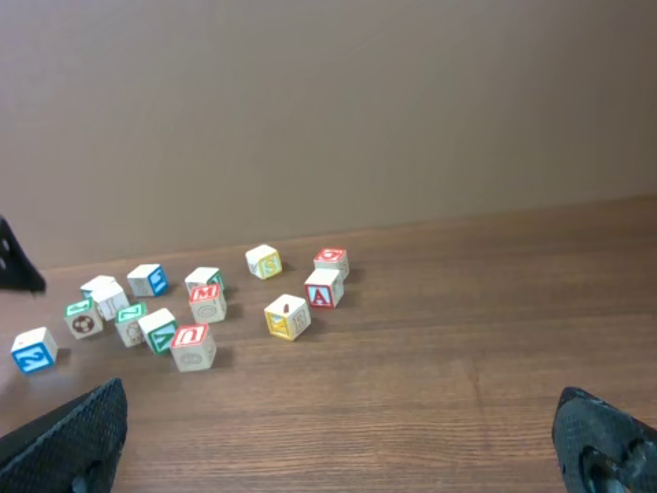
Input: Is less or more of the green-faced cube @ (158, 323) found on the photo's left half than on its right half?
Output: More.
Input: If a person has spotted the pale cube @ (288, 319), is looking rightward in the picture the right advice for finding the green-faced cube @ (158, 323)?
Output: No.
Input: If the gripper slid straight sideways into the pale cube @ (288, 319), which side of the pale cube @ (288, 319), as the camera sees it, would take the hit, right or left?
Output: Right.
